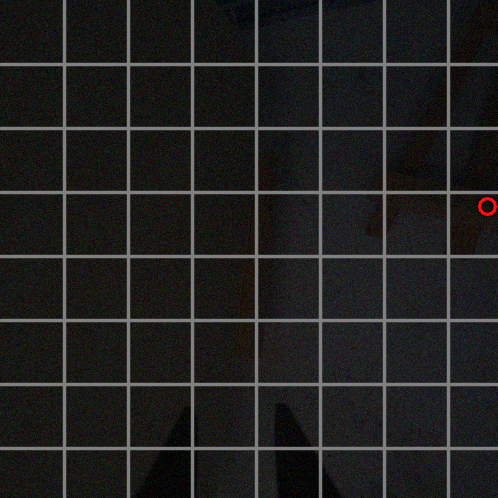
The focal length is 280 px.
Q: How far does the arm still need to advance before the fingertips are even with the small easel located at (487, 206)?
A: approx. 17.3 cm
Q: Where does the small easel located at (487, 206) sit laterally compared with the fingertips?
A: right: 22.0 cm
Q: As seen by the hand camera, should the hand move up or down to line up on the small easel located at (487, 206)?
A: up
